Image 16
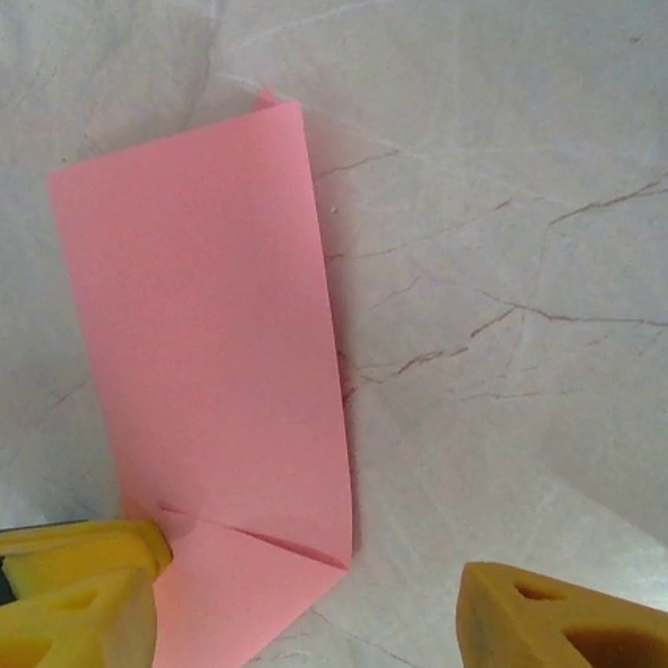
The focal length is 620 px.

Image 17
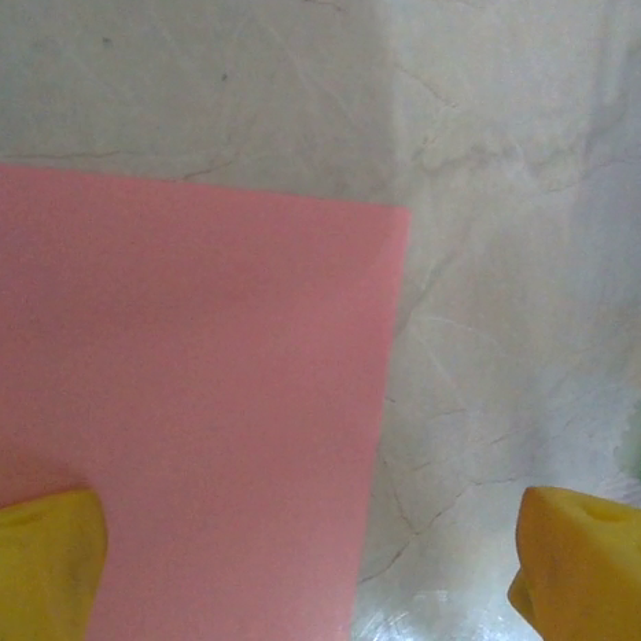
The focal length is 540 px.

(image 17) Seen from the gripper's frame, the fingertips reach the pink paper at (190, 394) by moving 23 millimeters left, 12 millimeters up and 19 millimeters forward.
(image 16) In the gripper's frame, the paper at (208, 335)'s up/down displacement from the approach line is 9 millimeters up.
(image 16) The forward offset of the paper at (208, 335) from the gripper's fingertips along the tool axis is 79 millimeters.
